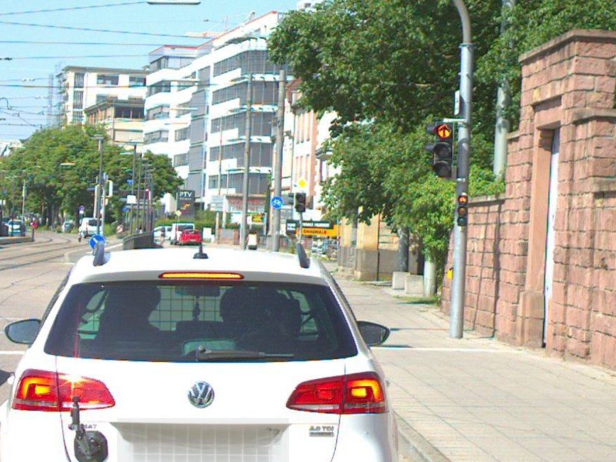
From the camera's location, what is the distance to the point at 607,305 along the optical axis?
89.7 ft

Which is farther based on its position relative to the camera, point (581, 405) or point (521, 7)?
point (521, 7)

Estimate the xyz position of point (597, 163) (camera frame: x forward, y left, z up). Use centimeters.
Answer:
(2890, -342, 79)

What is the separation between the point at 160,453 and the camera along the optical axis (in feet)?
31.5

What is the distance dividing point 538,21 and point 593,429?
26223 mm

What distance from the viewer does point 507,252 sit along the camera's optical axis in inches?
1490

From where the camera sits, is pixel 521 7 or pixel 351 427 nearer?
pixel 351 427

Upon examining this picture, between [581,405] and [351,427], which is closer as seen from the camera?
[351,427]

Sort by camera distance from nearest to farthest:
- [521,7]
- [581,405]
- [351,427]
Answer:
[351,427], [581,405], [521,7]

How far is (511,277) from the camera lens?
123 feet

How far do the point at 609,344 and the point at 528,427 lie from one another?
30.3ft

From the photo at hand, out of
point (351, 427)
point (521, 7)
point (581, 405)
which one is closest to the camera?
point (351, 427)

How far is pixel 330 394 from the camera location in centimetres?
971

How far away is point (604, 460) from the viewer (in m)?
15.6

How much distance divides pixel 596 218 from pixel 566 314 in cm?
385

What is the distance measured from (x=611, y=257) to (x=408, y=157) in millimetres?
34987

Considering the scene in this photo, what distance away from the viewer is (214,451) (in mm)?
9725

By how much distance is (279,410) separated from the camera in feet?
31.6

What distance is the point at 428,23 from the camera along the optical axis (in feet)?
155

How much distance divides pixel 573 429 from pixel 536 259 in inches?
604

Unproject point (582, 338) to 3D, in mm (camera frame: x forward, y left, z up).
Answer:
(29275, -3279, -1280)

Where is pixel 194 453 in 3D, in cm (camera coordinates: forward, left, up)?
(964, 45, -88)

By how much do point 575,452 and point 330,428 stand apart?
677 cm
